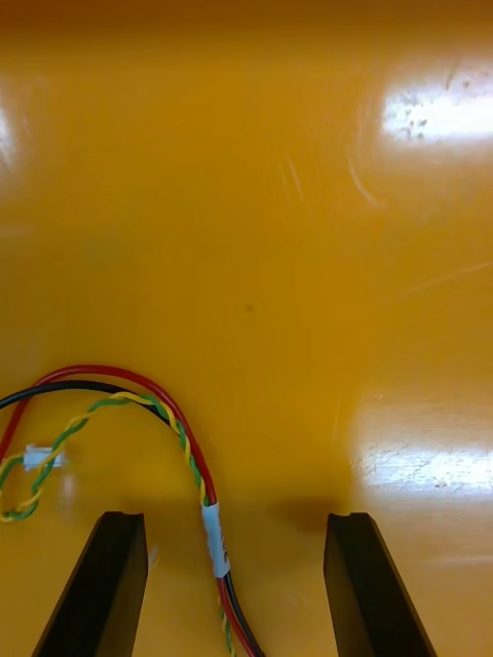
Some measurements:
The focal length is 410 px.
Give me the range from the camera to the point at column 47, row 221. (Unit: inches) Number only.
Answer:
3.2
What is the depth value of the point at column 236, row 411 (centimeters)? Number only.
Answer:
9.8
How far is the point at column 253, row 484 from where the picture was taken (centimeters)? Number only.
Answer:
10.5
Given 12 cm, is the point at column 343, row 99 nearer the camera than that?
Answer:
Yes
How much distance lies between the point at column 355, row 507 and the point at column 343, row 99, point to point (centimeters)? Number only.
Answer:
9.8
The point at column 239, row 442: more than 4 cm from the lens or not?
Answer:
Yes
